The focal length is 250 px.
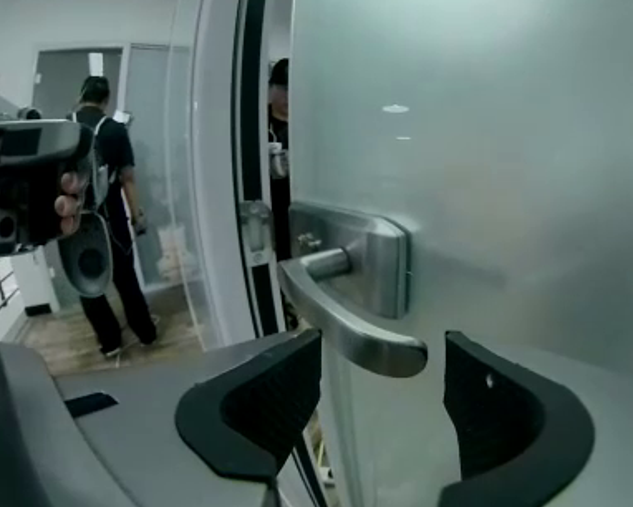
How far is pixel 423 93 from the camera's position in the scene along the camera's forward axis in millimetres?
133

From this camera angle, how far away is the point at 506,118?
0.313 ft

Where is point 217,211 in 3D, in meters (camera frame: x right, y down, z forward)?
(-0.102, -0.041, 0.254)

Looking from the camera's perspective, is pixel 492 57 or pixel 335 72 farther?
pixel 335 72

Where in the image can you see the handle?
(348, 327)

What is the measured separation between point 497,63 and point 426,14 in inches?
2.65

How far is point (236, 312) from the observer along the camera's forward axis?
0.292 meters

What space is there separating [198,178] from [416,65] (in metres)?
0.223

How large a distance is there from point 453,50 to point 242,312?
314 millimetres

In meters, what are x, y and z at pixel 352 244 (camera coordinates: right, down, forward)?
(0.025, -0.006, 0.179)

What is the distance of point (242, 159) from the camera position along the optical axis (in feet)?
0.822

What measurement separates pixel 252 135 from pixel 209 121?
0.046m

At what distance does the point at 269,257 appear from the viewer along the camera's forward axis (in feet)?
0.954

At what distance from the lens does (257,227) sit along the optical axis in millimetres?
275

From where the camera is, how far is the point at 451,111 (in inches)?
4.80

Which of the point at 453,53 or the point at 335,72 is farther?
the point at 335,72

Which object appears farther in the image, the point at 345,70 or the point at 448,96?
the point at 345,70

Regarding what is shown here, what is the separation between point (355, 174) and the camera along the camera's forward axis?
0.194 metres
